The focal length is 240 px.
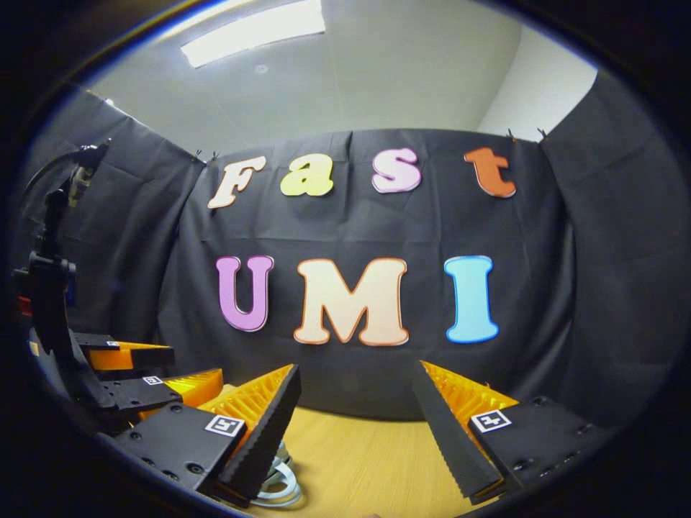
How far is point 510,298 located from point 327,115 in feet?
8.43

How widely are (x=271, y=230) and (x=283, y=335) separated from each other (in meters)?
0.44

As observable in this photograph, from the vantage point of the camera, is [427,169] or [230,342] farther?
[427,169]

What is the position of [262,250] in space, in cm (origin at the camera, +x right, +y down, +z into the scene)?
(-31.1, -3.9, 82.8)

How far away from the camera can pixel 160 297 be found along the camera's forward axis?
800 millimetres

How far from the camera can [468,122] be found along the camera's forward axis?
1.90m

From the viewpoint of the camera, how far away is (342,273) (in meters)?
0.74

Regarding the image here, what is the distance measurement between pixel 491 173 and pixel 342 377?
104.3 cm

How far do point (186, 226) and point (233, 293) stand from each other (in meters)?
0.51

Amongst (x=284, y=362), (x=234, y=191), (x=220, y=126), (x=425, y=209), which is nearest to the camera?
(x=284, y=362)

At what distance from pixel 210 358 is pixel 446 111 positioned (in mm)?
2984

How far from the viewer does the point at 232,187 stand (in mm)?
995

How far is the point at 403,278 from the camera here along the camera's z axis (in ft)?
2.33

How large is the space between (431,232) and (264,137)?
2.72 meters

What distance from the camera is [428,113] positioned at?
1917 mm

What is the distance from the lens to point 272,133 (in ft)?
7.83

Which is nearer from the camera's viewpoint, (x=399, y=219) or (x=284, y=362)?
(x=284, y=362)

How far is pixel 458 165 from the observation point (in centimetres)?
81.8

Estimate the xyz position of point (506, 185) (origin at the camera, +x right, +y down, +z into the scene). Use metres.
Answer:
(0.643, -0.343, 0.727)

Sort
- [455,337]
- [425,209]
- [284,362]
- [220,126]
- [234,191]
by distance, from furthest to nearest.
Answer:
[220,126]
[234,191]
[425,209]
[284,362]
[455,337]

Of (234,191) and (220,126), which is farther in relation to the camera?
(220,126)

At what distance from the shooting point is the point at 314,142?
1015 millimetres

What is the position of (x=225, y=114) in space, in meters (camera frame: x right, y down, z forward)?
(-1.415, -1.906, 1.913)
